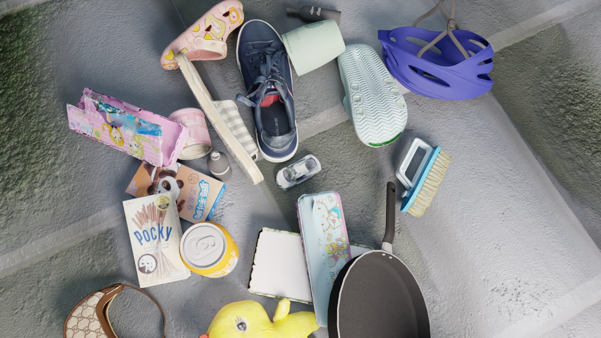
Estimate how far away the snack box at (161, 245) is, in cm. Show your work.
Edge pixels: (147, 195), (165, 283)
Actual size ≈ 15.1 cm
Apparent size = √((165 − 147)² + (283 − 195)²) = 90 px
Focal length ≈ 430 px
Distance = focal length × actual size ÷ apparent size = 430 × 15.1 ÷ 90 = 72.1 cm
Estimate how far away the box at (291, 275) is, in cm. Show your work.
Edge pixels: (260, 228), (372, 248)
Actual size ≈ 19.3 cm
Apparent size = √((372 − 260)² + (248 − 228)²) = 114 px
Distance = focal length × actual size ÷ apparent size = 430 × 19.3 ÷ 114 = 72.8 cm
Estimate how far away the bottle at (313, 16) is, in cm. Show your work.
Edge pixels: (286, 11), (340, 17)
Actual size ≈ 11.3 cm
Apparent size = √((340 − 286)² + (17 − 11)²) = 54 px
Distance = focal length × actual size ÷ apparent size = 430 × 11.3 ÷ 54 = 90.0 cm
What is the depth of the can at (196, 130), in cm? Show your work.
Edge pixels: (184, 108), (196, 158)
Actual size ≈ 9.5 cm
Apparent size = √((196 − 184)² + (158 − 108)²) = 51 px
Distance = focal length × actual size ÷ apparent size = 430 × 9.5 ÷ 51 = 80.1 cm
